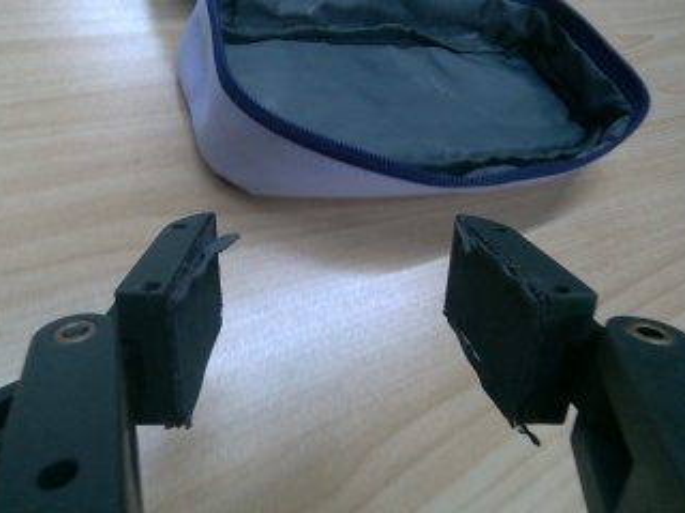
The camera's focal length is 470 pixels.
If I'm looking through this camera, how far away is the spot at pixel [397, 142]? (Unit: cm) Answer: 21.8 centimetres
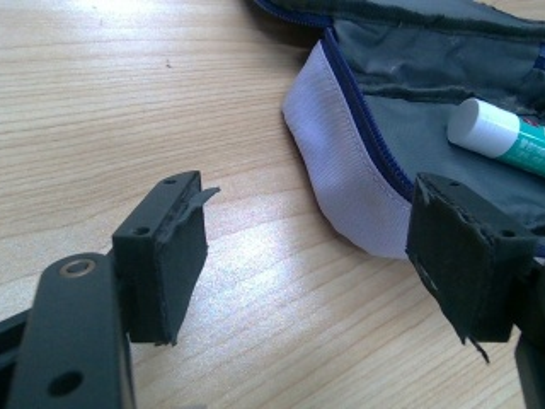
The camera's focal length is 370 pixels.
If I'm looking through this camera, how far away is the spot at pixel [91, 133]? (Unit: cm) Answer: 14.6 centimetres
